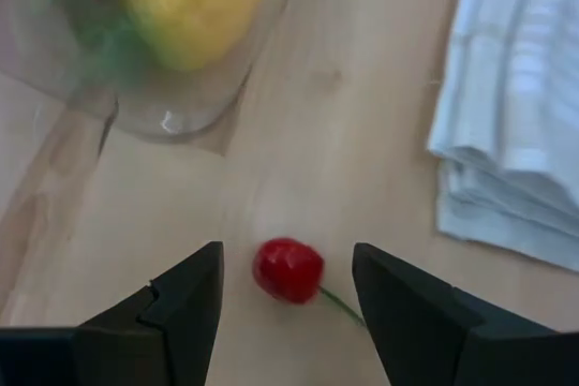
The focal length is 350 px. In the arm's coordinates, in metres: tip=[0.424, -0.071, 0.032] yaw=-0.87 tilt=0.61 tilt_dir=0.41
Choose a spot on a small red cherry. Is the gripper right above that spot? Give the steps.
Small red cherry: at (287, 263)
Where the gripper would land: (287, 257)
Gap right in the image: about 0.001 m
Gap up in the image: about -0.002 m
Image right, in the arm's axes = (cos(yaw), sin(yaw)) = (cos(-0.87), sin(-0.87)) = (0.645, -0.764)
Image up, in the arm's axes = (-sin(yaw), cos(yaw)) = (0.764, 0.645)
Move = gap right * image right + gap up * image up = 0.001 * (0.645, -0.764) + (-0.002) * (0.764, 0.645) = (-0.001, -0.002) m
New position = tip + move = (0.424, -0.071) + (-0.001, -0.002) = (0.423, -0.073) m
Distance to move = sqrt((-0.001)^2 + (-0.002)^2) = 0.002 m
Lined up (within 0.02 m)? 0.002 < 0.02, so yes
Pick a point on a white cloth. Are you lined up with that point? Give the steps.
White cloth: at (514, 138)
Where the gripper would land: (287, 257)
Gap right in the image: about 0.078 m
Gap up in the image: about 0.040 m
Image right, in the arm's axes = (cos(yaw), sin(yaw)) = (cos(-0.87), sin(-0.87)) = (0.645, -0.764)
Image up, in the arm's axes = (-sin(yaw), cos(yaw)) = (0.764, 0.645)
Move = gap right * image right + gap up * image up = 0.078 * (0.645, -0.764) + 0.040 * (0.764, 0.645) = (0.081, -0.034) m
New position = tip + move = (0.424, -0.071) + (0.081, -0.034) = (0.505, -0.105) m
Distance to move = sqrt(0.081^2 + (-0.034)^2) = 0.088 m
Lined up (within 0.02 m)? 0.088 >= 0.02, so no
